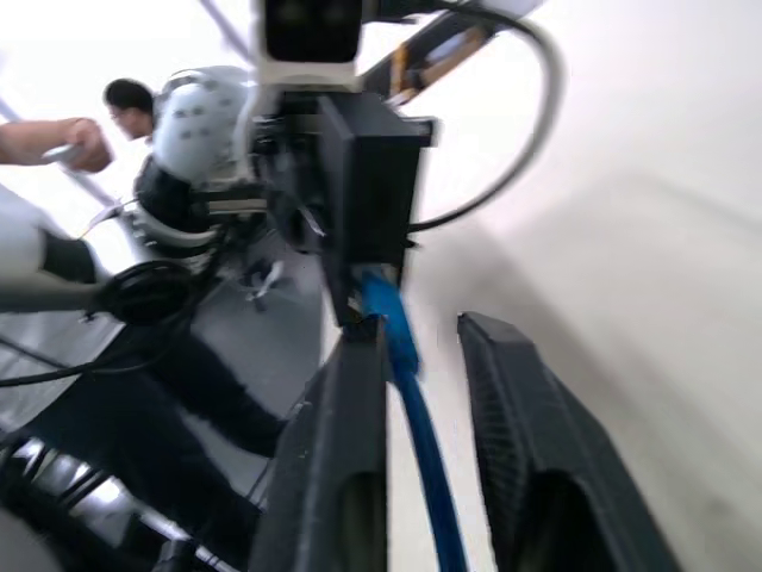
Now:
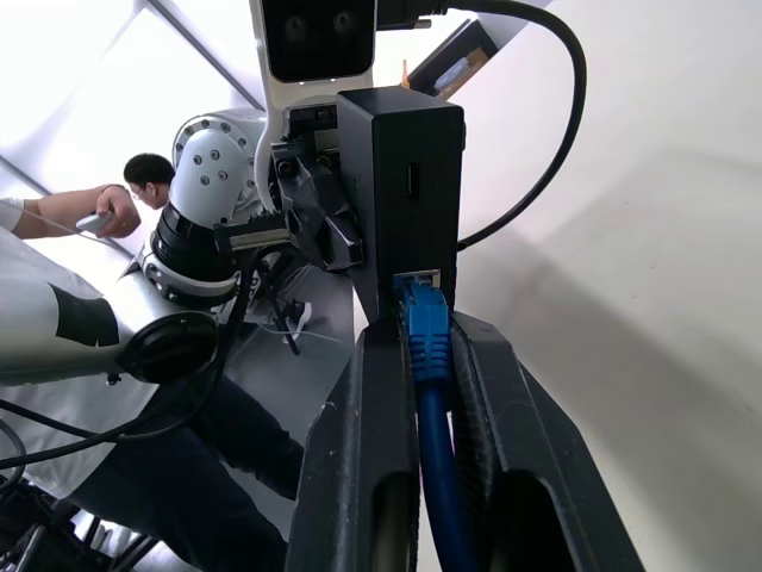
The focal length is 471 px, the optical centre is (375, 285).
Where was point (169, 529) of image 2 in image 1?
[123, 466]
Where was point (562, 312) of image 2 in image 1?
[514, 306]
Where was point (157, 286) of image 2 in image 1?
[137, 233]
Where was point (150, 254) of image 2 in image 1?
[131, 202]
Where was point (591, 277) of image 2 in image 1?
[544, 276]
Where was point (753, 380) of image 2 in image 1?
[659, 384]
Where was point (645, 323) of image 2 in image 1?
[583, 324]
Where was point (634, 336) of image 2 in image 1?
[571, 335]
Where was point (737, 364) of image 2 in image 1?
[650, 368]
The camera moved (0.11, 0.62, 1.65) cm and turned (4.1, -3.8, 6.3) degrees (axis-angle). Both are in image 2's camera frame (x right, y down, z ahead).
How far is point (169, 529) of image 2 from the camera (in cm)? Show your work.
Same point in image 1: (123, 466)
Lens distortion: small
Corrected for the turn = (123, 466) rotated by (-4.1, 3.8, -6.3) degrees = (177, 525)
Parallax in x = 177 - 169 = 8 px, too small to triangulate
Estimated depth ≈ 81.4 cm
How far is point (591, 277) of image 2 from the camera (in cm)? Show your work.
Same point in image 1: (544, 276)
Lens distortion: small
Corrected for the turn = (544, 276) rotated by (-4.1, 3.8, -6.3) degrees = (580, 289)
Parallax in y = 289 - 277 = 12 px
Pixels from centre = 289 - 285 = 4 px
Depth = (focal length × move down - pixels from centre × move ahead) / parallax = (471 × 0.62 - 4 × 1.65) / 12 = (292.02 - 6.6) / 12 = 285.42 / 12 = 23.8 cm
